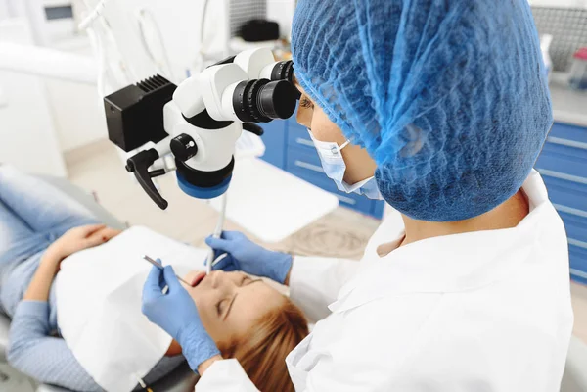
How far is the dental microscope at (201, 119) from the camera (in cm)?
72.9
